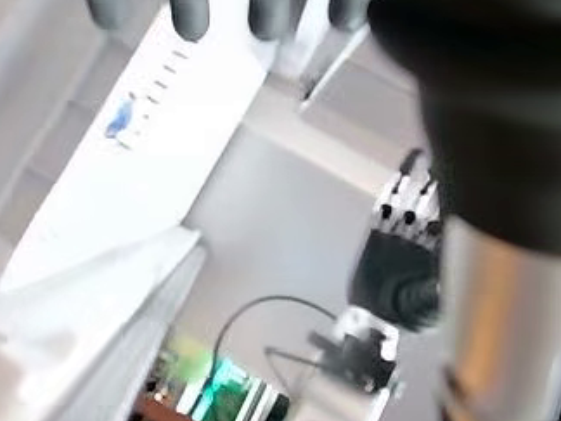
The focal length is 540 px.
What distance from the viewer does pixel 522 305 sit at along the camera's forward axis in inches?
3.08

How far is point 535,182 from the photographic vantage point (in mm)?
64

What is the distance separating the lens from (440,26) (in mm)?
60

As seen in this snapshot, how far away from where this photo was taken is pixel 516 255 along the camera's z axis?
73 mm

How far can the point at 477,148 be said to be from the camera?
6.6 centimetres

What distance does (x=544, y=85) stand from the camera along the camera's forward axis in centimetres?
5.5

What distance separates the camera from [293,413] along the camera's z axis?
35.0cm
